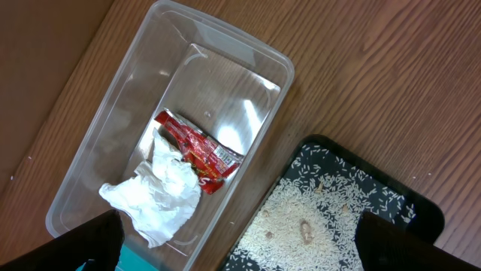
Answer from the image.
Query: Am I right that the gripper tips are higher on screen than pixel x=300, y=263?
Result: Yes.
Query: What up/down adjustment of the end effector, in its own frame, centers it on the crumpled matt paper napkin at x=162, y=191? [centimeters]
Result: The gripper should go 14.6 centimeters down.
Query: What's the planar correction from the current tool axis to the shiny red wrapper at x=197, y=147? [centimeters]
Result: You'd move 5.9 centimeters left and 8.7 centimeters down.
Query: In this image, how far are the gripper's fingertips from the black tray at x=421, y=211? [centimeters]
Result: Something like 32.2 centimeters.
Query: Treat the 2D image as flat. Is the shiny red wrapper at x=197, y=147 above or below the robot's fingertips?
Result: The shiny red wrapper at x=197, y=147 appears above the robot's fingertips in the 2D image.
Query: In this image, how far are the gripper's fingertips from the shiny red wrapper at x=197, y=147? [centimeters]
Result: Something like 25.4 centimeters.
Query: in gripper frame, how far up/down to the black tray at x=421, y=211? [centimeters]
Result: It's 14.5 centimeters down.
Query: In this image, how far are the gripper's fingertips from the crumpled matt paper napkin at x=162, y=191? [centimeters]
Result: Something like 27.7 centimeters.
